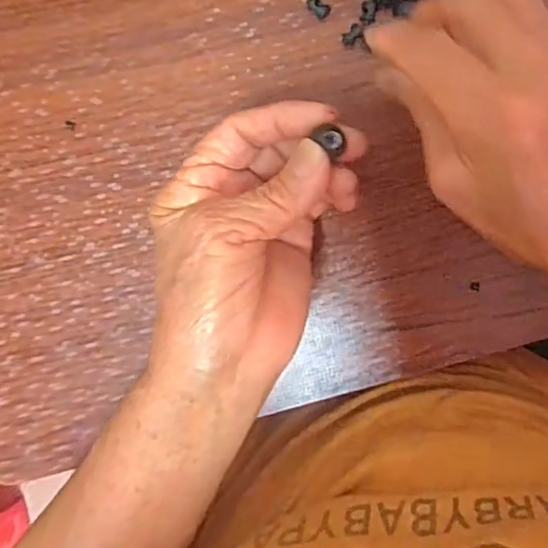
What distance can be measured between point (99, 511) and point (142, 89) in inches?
7.49

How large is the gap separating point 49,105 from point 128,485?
18.5 cm

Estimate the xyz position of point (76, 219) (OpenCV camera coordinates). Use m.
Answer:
(-0.096, -0.035, 0.322)

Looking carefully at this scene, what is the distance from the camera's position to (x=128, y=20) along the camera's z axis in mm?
297

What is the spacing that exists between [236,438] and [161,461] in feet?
0.096

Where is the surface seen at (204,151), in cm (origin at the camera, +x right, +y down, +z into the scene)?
(-2.8, -5.5, 24.3)

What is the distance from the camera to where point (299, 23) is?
0.937 ft

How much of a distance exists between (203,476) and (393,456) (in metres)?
0.093

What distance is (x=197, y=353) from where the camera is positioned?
0.762 ft

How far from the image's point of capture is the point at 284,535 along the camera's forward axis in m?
0.279

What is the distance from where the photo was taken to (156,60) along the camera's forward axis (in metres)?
0.300

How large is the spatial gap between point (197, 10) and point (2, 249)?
6.23 inches

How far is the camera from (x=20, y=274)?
0.332 metres

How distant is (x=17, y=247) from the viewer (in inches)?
12.98

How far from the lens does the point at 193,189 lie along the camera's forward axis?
243 millimetres

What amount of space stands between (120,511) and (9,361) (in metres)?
0.112

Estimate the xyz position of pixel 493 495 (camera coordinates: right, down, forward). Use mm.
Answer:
(104, 99, 266)

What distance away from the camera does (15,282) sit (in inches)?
13.10
